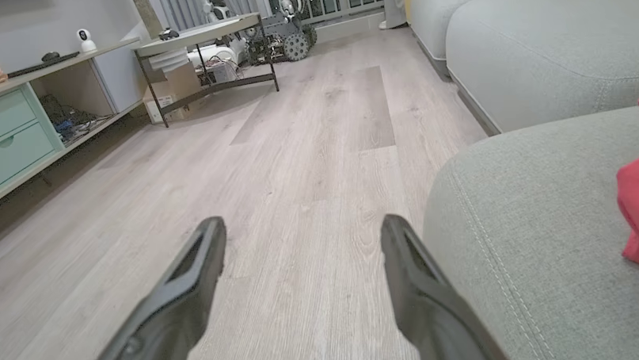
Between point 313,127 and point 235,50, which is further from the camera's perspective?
point 235,50

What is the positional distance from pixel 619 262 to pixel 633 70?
1.627 ft

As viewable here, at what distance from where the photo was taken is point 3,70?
184.0 cm

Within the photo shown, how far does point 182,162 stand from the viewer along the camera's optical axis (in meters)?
1.724

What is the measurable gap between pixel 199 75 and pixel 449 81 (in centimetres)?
161.8

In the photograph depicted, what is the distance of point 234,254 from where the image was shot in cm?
102.6

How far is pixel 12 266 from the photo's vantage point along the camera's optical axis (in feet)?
4.156

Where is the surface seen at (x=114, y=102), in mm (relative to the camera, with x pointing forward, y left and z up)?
(2105, 1126, 423)

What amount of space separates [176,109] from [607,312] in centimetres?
235.8

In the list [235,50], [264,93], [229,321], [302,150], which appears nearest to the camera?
[229,321]

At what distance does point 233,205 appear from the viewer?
1.260 metres

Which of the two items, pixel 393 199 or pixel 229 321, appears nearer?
pixel 229 321

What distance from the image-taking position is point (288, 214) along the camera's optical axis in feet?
3.736

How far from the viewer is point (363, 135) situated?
59.45 inches

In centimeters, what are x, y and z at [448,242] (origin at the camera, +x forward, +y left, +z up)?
(41.6, -13.3, -6.4)

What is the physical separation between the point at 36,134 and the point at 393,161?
149.9 cm

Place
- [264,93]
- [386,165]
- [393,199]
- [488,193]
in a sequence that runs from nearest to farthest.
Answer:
[488,193] < [393,199] < [386,165] < [264,93]

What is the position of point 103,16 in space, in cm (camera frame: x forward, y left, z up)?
(258.2, 147.6, 111.7)

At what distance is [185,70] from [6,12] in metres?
0.942

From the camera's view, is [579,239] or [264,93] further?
[264,93]

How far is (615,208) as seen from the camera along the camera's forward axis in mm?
328

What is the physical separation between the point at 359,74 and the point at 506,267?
2105mm

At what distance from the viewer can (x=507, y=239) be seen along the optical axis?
0.353 m
